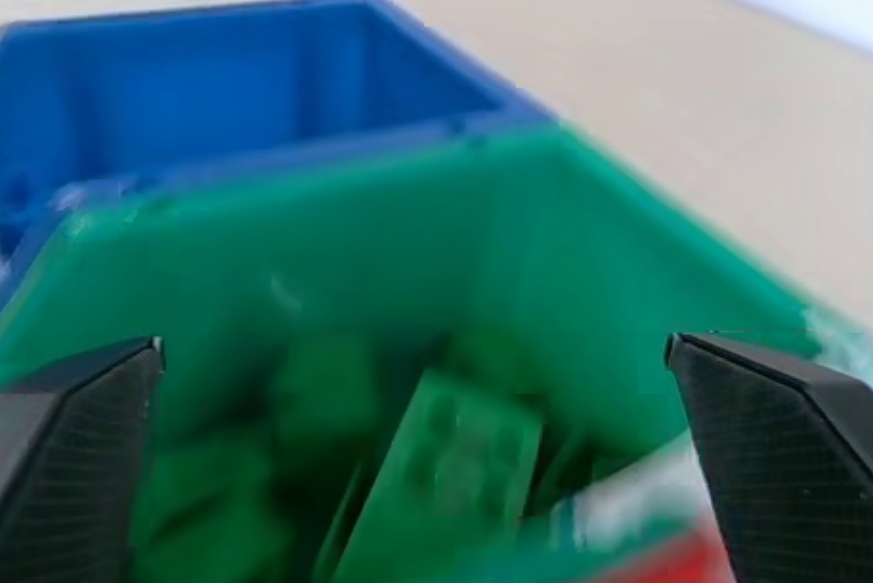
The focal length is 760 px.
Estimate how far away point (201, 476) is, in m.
0.190
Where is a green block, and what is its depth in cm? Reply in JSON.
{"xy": [451, 488], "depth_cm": 17.4}
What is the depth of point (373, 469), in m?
0.191
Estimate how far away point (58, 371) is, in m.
0.081
